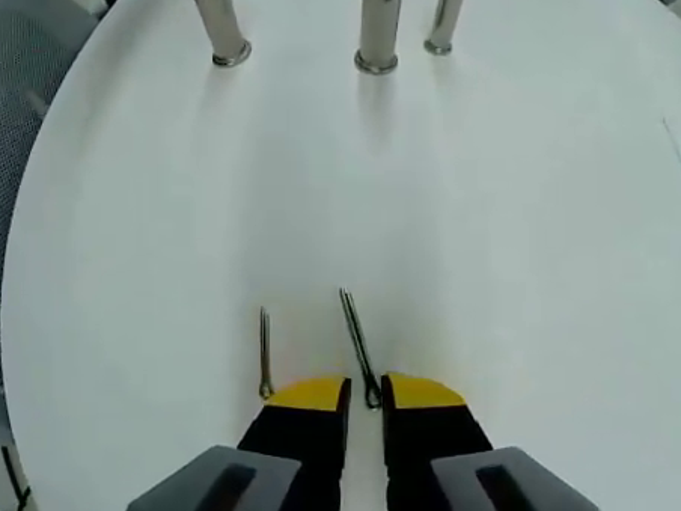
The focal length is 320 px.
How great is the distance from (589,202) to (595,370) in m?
0.093

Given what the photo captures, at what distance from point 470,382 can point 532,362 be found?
0.107 ft

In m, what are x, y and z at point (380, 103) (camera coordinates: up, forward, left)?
(0.081, 0.156, -0.021)

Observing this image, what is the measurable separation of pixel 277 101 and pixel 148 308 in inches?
5.00

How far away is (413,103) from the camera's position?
15.6cm

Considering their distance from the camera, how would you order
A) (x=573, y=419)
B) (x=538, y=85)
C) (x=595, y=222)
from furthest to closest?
(x=538, y=85) > (x=595, y=222) > (x=573, y=419)

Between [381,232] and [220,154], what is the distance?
9.1 centimetres

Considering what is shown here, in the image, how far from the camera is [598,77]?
6.50 inches

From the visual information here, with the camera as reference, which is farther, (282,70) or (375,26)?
(282,70)

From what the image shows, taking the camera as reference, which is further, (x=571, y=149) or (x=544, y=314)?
(x=571, y=149)

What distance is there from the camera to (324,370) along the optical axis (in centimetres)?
12.6

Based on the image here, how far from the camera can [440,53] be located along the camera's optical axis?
16.5 cm

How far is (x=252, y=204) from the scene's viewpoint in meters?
0.144

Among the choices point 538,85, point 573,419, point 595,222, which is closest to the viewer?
point 573,419

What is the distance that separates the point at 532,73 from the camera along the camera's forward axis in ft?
0.535

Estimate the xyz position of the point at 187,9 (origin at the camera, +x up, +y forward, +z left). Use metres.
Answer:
(0.208, 0.191, 0.136)

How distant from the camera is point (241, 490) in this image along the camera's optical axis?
0.051 m

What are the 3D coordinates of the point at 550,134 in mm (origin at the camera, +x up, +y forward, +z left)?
(70, 150, -125)

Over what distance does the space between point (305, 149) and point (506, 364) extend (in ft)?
0.455

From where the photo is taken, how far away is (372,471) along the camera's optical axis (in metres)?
0.115

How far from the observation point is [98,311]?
0.133 metres
